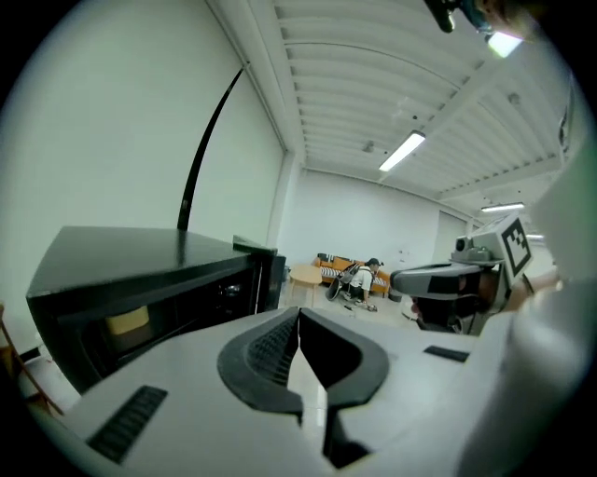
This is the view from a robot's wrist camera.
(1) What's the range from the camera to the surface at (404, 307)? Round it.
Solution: The estimated depth of the surface at (404, 307) from the camera is 2.2 m.
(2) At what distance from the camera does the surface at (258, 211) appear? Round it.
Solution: Along the camera's viewing axis, the surface at (258, 211) is 2.2 m out.
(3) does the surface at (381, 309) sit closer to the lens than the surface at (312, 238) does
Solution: Yes.
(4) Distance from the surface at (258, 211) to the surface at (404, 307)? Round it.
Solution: As the crow flies, the surface at (404, 307) to the surface at (258, 211) is 3.3 m.
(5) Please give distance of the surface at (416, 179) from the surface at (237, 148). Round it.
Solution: From the surface at (416, 179) to the surface at (237, 148) it is 4.1 m.
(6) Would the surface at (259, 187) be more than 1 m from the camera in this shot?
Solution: Yes.
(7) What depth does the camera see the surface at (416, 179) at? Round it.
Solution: The depth at the surface at (416, 179) is 2.9 m.
